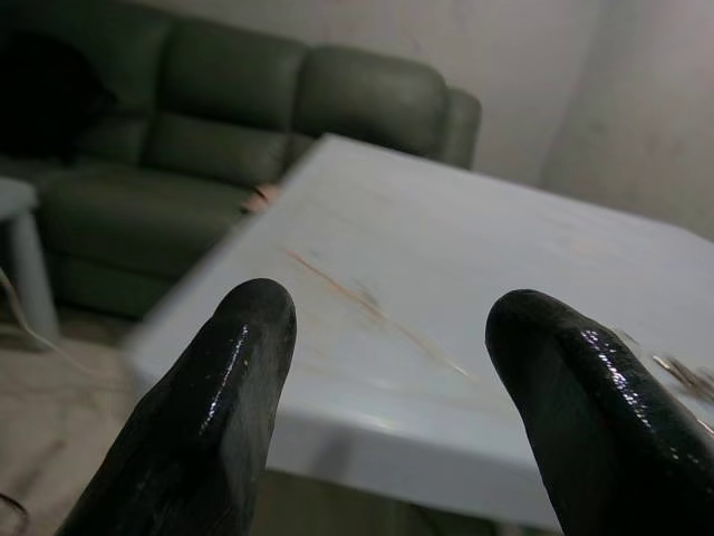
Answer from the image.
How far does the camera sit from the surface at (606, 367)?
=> That's 67 millimeters.
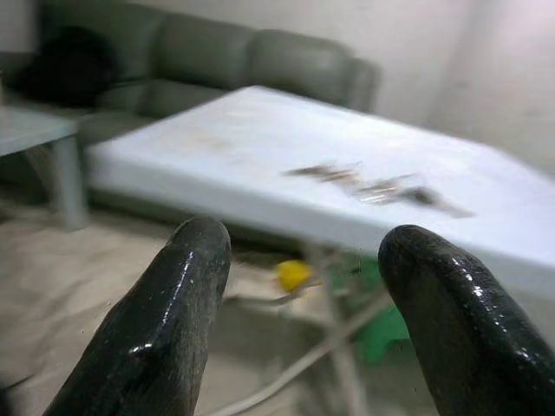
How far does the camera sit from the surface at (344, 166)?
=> That's 519 millimeters.
